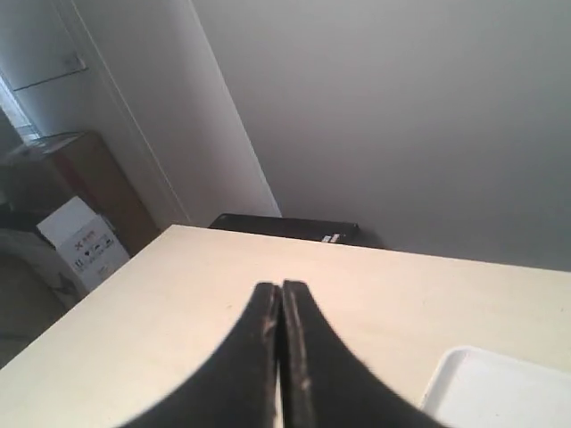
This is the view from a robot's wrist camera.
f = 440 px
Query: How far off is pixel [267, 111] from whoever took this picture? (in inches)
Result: 43.2 inches
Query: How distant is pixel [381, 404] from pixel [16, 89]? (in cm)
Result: 226.8 centimeters
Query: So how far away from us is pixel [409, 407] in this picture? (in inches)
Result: 2.6 inches
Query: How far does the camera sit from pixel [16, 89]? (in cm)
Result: 193.7 centimeters
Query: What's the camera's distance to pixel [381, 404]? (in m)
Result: 0.066 meters
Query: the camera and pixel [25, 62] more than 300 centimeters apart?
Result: nope
